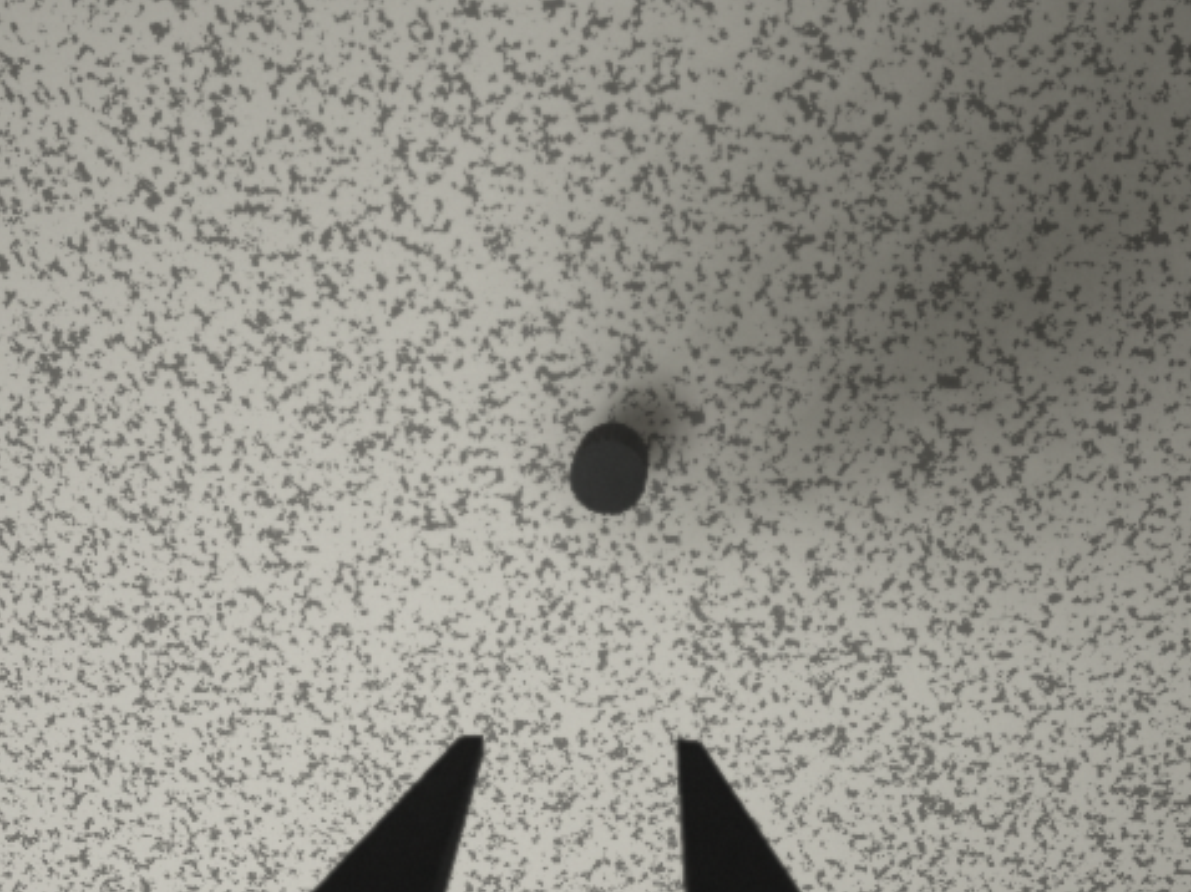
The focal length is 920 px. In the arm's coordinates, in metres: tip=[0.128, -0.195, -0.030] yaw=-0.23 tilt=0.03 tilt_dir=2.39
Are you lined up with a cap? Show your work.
Cap: pixel (609, 469)
Spot straight below the gripper: (603, 610)
Offset right in the image: about 0.002 m
Offset up in the image: about 0.040 m
Image right, in the arm's axes = (cos(yaw), sin(yaw)) = (cos(-0.23), sin(-0.23)) = (0.974, -0.228)
Image up, in the arm's axes = (-sin(yaw), cos(yaw)) = (0.228, 0.974)
Move = offset right * image right + offset up * image up = 0.002 * (0.974, -0.228) + 0.040 * (0.228, 0.974) = (0.011, 0.039) m
New position = tip + move = (0.128, -0.195) + (0.011, 0.039) = (0.139, -0.156) m
Length of the move = sqrt(0.011^2 + 0.039^2) = 0.041 m
Lined up (within 0.02 m)? 0.041 >= 0.02, so no
